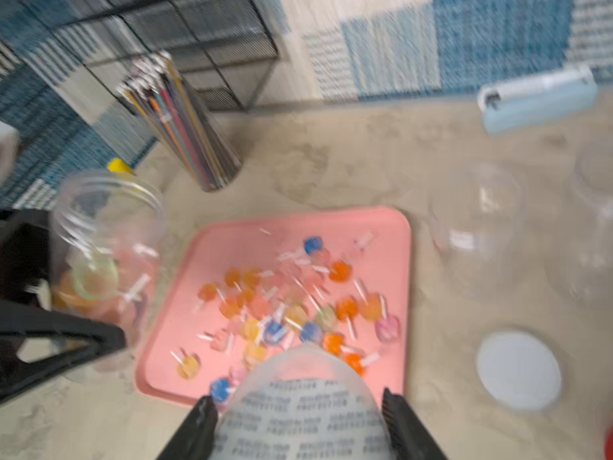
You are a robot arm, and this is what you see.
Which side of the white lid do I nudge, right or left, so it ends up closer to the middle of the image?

Right

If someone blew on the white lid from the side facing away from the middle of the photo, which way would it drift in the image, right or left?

Left

